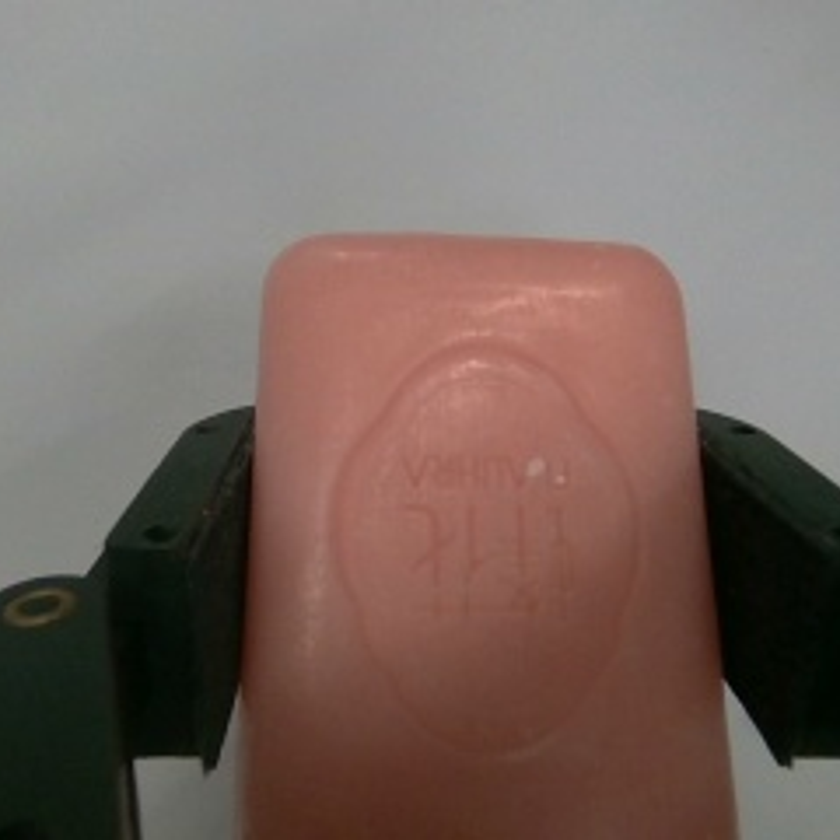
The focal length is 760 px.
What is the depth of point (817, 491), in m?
0.074
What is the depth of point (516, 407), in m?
0.075
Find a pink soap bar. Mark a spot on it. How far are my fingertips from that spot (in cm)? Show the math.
Where the fingertips would meet: at (450, 470), depth ~ 11.4 cm
Pink soap bar: at (481, 680), depth ~ 7.0 cm
Forward = object depth - fingertip depth = 7.0 - 11.4 = -4.4 cm
Right of the fingertips ~ -0.1 cm
Down from the fingertips ~ 1.6 cm
Distance = sqrt(forward**2 + right**2 + down**2) = sqrt((-4.4)**2 + (-0.1)**2 + 1.6**2) = 4.7 cm
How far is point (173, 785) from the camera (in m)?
0.103
